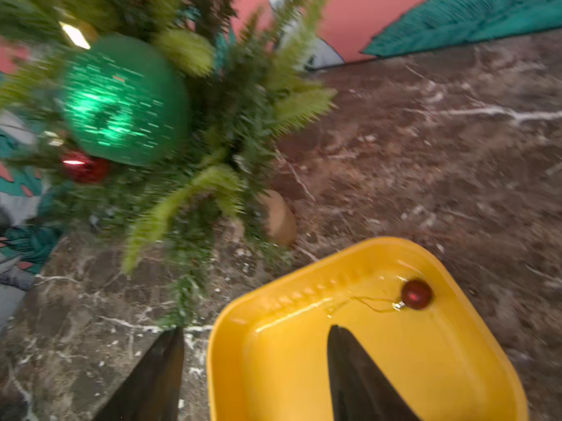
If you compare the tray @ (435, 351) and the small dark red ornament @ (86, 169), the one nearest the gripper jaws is the small dark red ornament.
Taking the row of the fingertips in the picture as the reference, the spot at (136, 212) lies above it.
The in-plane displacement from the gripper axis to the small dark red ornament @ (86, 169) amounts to 95 mm left and 23 mm up.
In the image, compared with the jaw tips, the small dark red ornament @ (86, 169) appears higher.
